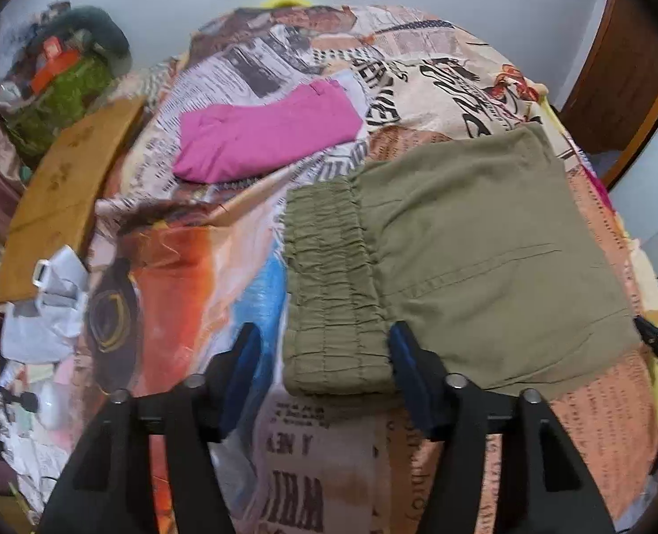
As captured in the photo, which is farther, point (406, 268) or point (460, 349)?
point (406, 268)

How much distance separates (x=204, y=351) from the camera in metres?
0.164

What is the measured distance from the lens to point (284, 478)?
0.102 metres

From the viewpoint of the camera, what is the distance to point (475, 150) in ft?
0.774

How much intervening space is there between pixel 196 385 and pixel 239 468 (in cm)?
8.4

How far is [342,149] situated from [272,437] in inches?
10.82

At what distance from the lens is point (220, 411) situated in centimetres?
6.9

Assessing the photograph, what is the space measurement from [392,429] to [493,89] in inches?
22.38

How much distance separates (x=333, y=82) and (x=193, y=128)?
227 millimetres

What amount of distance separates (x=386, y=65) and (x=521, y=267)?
0.365 m

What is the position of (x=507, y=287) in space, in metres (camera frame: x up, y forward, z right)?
(-0.012, 0.127, 0.098)

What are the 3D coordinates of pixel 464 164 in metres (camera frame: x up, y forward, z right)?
(0.093, 0.215, 0.124)

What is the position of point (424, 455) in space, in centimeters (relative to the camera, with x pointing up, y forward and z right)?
(-8.8, 9.9, 4.4)

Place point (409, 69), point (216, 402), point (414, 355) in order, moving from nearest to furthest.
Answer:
point (216, 402) < point (414, 355) < point (409, 69)

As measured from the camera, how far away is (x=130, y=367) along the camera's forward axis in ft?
0.561

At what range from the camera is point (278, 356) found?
6.09 inches

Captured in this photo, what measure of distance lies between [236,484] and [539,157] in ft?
1.535

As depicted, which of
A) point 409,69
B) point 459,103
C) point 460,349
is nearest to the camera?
point 460,349

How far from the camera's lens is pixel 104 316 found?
20.7 centimetres

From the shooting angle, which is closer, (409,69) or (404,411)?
(404,411)

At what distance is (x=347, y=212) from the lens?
17.9cm

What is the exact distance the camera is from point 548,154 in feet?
0.905

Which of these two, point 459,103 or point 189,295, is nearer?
point 189,295
